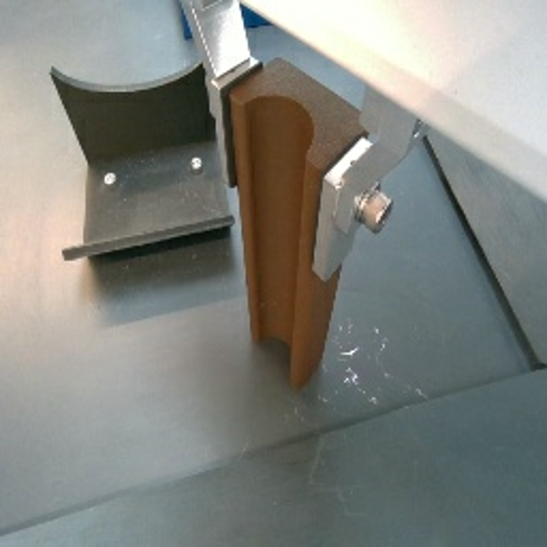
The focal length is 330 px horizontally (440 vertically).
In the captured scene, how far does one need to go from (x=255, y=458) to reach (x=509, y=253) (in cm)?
23.0

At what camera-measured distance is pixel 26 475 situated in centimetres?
20.6

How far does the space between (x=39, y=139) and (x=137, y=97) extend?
0.126 m

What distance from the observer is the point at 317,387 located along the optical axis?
23.5cm

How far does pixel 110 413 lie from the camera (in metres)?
0.223

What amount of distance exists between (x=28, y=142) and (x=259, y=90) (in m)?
0.301

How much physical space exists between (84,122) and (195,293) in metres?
0.144

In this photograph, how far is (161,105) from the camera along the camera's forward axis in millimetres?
281

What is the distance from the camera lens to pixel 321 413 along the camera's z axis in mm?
228

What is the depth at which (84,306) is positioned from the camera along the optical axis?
0.831 ft

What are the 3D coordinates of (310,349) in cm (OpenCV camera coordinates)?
(2.6, 3.4, 20.1)

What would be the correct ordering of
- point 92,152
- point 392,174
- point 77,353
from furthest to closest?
point 392,174 → point 92,152 → point 77,353

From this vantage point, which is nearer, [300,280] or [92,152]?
[300,280]

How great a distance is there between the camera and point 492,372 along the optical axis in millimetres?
243

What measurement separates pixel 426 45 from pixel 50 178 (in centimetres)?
33.0

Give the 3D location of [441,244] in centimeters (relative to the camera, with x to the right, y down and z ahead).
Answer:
(15.1, -1.9, 28.8)

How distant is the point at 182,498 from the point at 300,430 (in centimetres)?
8.0

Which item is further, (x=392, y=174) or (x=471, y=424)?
(x=392, y=174)

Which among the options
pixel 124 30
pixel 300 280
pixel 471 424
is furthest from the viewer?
pixel 124 30

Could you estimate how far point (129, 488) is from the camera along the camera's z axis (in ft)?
0.676

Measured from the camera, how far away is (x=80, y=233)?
0.916 feet

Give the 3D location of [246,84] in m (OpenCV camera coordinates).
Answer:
(-0.008, -0.056, 0.130)

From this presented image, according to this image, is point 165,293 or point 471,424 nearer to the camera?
point 471,424
